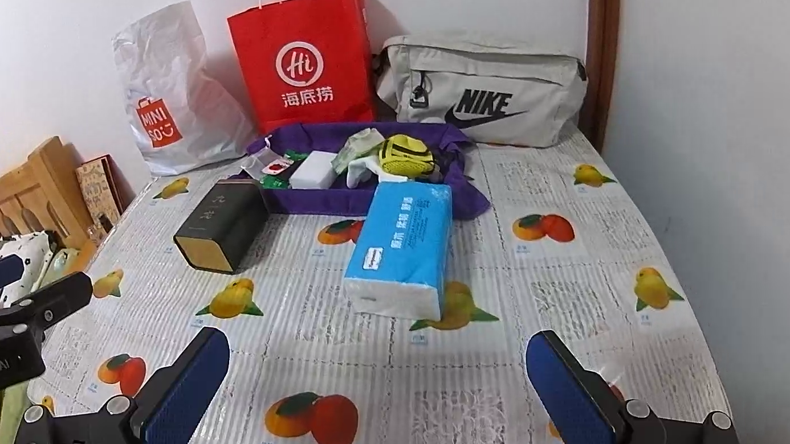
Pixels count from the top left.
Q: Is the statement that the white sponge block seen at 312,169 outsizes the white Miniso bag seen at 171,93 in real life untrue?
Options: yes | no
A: yes
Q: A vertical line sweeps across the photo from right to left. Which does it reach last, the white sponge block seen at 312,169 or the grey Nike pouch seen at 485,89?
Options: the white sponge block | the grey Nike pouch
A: the white sponge block
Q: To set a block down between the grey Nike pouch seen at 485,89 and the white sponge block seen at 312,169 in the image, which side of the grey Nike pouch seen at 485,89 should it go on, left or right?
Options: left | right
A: left
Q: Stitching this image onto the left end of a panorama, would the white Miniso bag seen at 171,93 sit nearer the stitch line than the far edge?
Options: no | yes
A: no
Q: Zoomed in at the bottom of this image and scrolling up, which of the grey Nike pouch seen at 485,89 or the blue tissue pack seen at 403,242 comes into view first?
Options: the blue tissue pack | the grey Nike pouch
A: the blue tissue pack
